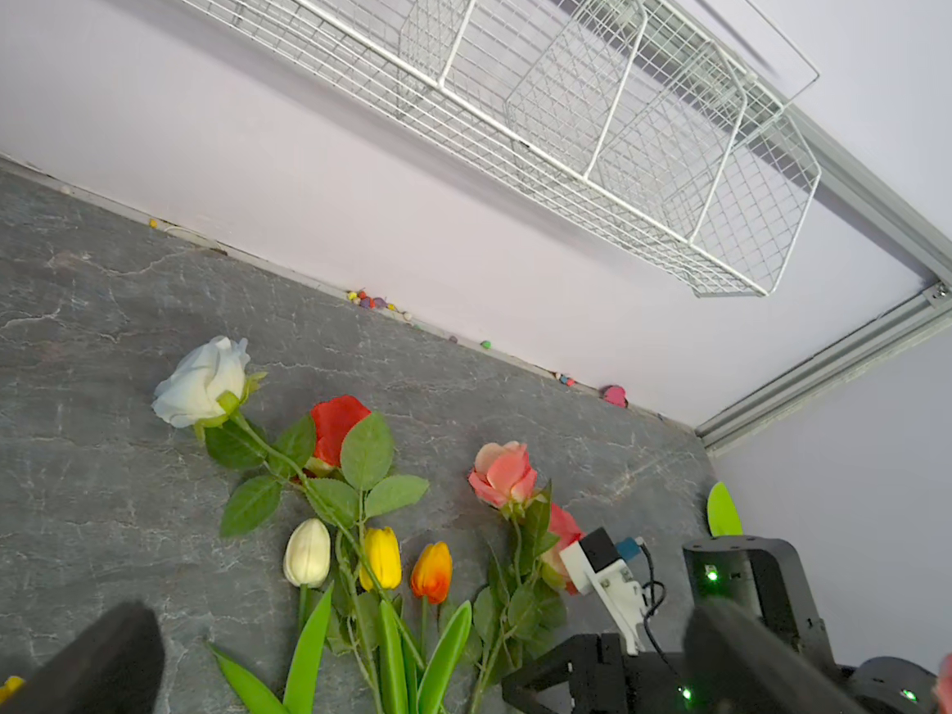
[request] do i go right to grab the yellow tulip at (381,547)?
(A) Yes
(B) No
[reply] B
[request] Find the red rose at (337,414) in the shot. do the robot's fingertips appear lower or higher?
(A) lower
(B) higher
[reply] A
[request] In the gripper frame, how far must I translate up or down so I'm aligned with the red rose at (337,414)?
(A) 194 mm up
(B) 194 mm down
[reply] B
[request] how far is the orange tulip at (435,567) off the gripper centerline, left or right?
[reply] 20 mm to the right.
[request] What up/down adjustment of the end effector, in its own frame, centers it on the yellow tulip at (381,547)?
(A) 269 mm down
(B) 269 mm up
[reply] A
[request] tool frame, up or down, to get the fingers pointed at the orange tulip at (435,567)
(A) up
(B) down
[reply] B
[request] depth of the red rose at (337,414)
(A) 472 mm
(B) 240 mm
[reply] A
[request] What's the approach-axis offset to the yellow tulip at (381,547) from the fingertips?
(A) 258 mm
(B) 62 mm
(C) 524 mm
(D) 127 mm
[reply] A
